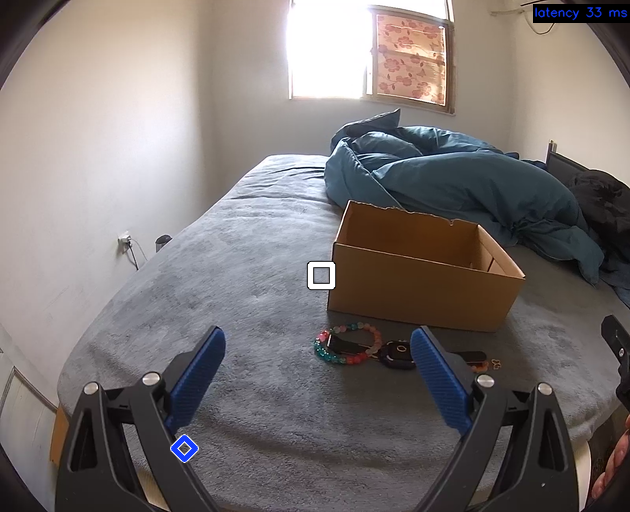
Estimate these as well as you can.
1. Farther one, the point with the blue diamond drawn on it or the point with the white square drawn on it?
The point with the white square drawn on it sits farther back.
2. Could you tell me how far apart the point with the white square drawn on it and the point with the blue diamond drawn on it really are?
roughly 342 mm
